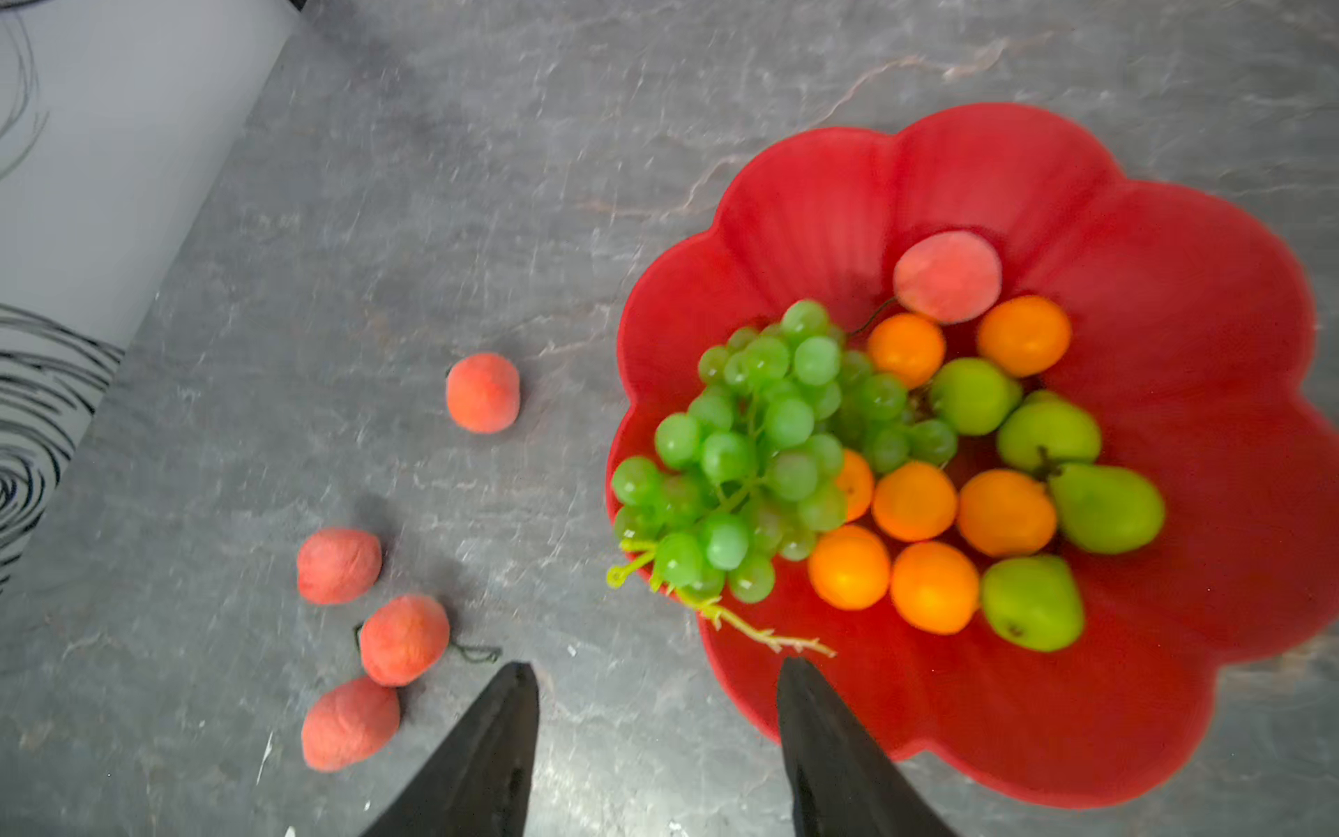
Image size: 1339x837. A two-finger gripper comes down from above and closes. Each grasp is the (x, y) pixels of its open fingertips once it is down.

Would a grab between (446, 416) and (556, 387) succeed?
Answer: Yes

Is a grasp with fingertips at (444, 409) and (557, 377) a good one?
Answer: Yes

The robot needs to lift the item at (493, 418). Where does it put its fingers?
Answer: [[480, 345], [522, 463]]

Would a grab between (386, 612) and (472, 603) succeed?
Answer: Yes

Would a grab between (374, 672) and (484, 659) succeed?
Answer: No

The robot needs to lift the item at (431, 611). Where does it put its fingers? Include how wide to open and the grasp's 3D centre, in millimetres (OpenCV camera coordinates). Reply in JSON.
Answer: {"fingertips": [[424, 575], [430, 697]], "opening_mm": 60, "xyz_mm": [-127, 114, 263]}

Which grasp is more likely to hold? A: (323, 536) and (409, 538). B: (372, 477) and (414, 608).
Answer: A

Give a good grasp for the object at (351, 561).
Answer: [[354, 622], [365, 513]]

